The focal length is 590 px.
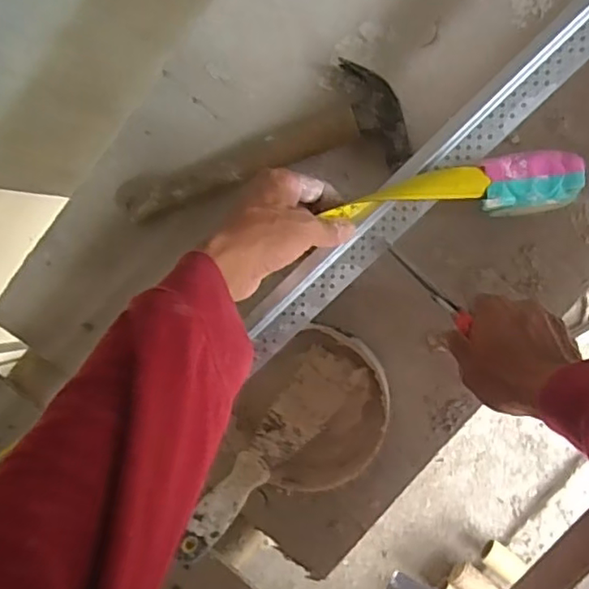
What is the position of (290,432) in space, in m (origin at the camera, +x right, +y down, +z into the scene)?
(-0.003, 0.121, 0.515)

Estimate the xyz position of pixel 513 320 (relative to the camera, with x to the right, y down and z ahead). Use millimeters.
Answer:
(149, 17, 390)

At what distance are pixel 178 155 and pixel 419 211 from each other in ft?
0.735

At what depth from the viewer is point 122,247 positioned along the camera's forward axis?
56.4cm

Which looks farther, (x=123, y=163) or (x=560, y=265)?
(x=123, y=163)

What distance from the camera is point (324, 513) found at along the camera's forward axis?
54.7cm

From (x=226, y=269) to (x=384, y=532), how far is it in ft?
5.979

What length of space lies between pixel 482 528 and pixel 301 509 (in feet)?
4.930

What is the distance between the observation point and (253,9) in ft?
1.722

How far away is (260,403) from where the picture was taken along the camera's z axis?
0.553m

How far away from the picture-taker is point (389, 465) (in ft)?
1.739

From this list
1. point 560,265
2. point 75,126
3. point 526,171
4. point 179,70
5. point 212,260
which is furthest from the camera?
point 75,126

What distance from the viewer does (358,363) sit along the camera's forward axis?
50.4cm

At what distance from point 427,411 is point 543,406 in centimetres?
18.9

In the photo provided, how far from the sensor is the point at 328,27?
20.39 inches

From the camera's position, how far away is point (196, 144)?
0.533 meters

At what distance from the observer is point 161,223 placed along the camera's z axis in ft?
1.839

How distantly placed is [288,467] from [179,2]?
593 millimetres

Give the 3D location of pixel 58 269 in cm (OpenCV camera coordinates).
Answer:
(-22.1, -2.3, 57.4)

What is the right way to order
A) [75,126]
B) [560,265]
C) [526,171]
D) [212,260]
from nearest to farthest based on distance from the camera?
[212,260], [526,171], [560,265], [75,126]

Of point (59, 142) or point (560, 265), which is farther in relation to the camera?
point (59, 142)

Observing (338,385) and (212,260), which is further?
(338,385)

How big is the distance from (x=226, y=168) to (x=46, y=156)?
38.1cm
